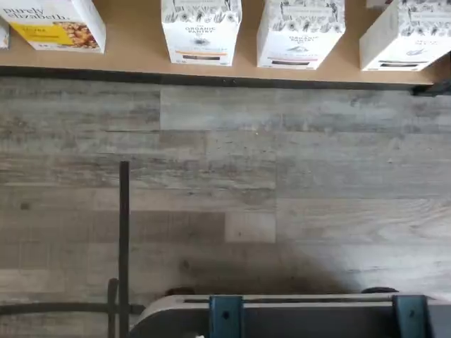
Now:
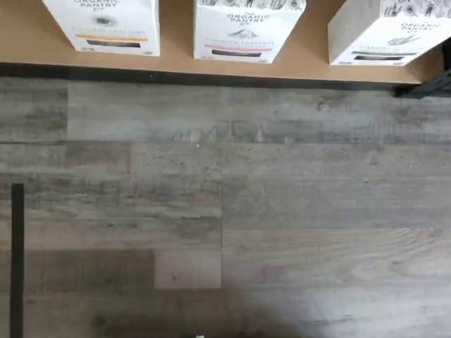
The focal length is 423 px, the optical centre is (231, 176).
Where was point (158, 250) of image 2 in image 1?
[228, 213]
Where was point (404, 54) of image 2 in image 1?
[418, 62]
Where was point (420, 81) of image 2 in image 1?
[433, 82]
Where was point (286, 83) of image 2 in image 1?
[326, 85]
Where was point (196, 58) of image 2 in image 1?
[258, 66]
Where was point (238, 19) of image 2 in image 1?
[296, 39]
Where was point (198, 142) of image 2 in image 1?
[257, 131]
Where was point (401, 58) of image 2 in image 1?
[416, 65]
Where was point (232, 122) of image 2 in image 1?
[283, 116]
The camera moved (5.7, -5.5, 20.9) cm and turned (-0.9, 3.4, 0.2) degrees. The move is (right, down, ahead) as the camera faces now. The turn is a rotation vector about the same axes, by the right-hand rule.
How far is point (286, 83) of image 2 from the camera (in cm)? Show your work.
Same point in image 1: (326, 85)
Lens distortion: small
Without the rotation = (326, 85) rotated by (0.9, -3.4, -0.2) degrees = (300, 79)
Shift in x = 300 - 286 = 14 px
Pixels from centre = 300 - 231 = 69 px
Depth = (focal length · move right - pixels from centre · move ahead) / shift = (423 · 5.7 - 69 · 20.9) / 14 = (2411.1 - 1442.1) / 14 = 969 / 14 = 69.2 cm
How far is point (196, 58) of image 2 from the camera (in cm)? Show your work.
Same point in image 1: (258, 66)
Lens distortion: small
Without the rotation = (258, 66) rotated by (0.9, -3.4, -0.2) degrees = (233, 59)
Shift in x = 233 - 196 = 37 px
Pixels from centre = 233 - 231 = 2 px
Depth = (focal length · move right - pixels from centre · move ahead) / shift = (423 · 5.7 - 2 · 20.9) / 37 = (2411.1 - 41.8) / 37 = 2369.3 / 37 = 64.0 cm
